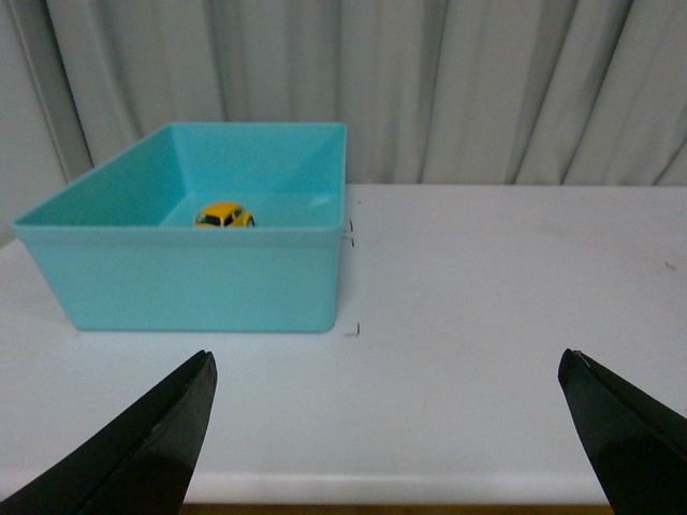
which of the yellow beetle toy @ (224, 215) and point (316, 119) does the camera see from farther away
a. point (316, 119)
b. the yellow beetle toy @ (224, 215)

a.

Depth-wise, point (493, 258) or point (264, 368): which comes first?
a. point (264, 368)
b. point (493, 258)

a.

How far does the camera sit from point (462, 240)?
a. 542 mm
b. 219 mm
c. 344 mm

a.

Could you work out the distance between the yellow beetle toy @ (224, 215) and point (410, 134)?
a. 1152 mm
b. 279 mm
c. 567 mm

b.

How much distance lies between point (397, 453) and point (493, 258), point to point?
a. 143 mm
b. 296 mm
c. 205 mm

b.

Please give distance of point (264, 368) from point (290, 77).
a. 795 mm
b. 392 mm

b.

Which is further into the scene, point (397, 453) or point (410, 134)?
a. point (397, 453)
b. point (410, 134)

b.

